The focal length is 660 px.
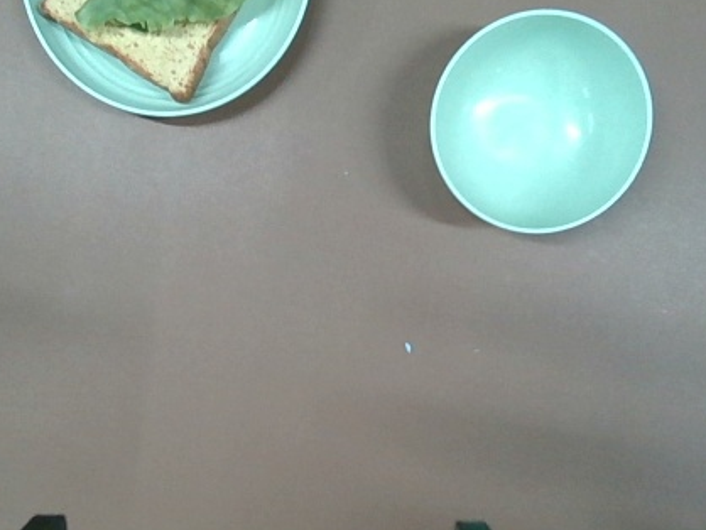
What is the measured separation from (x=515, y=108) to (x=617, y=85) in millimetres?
63

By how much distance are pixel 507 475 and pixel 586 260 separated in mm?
169

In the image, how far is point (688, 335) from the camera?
0.486 m

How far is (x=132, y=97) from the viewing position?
0.455 metres

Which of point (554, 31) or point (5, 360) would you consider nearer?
point (554, 31)

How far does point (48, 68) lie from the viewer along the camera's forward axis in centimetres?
46.4

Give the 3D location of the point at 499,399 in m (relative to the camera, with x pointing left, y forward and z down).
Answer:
(-0.107, 0.487, 0.100)

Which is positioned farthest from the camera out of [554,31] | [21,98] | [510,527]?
[510,527]

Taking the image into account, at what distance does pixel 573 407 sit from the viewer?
48.9 centimetres

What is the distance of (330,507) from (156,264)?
227 millimetres

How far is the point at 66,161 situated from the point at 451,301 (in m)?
0.299

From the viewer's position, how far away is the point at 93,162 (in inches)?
18.48

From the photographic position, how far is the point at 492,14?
467 mm

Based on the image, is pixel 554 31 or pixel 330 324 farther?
pixel 330 324

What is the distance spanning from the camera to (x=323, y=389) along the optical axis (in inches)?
19.07

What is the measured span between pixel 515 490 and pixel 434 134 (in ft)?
0.891

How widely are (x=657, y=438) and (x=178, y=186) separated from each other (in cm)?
39.8

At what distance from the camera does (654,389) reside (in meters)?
0.488

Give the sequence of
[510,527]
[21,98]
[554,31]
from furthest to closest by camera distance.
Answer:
[510,527] > [21,98] > [554,31]

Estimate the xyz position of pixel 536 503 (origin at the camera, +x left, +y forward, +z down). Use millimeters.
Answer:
(-138, 494, 181)

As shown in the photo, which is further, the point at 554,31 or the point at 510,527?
the point at 510,527

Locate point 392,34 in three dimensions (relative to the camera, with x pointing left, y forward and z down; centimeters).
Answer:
(-2.6, 46.7, -15.8)

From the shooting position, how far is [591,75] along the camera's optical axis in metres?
0.442
